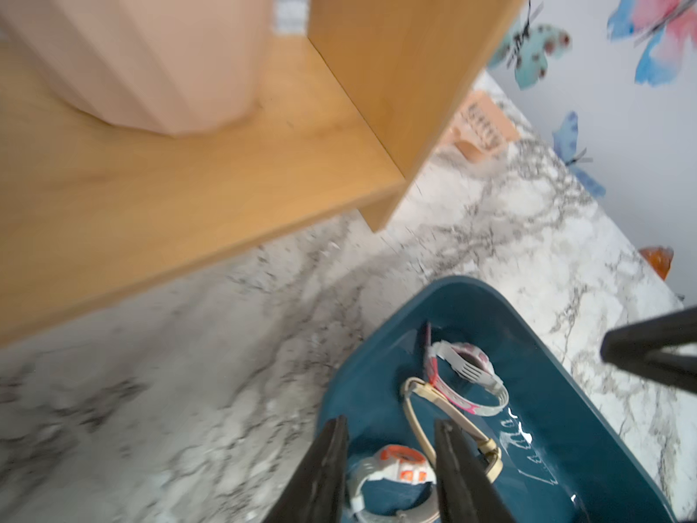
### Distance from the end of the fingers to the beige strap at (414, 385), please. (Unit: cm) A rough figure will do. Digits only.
13

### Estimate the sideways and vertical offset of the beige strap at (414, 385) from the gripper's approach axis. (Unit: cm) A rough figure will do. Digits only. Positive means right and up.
(2, -8)

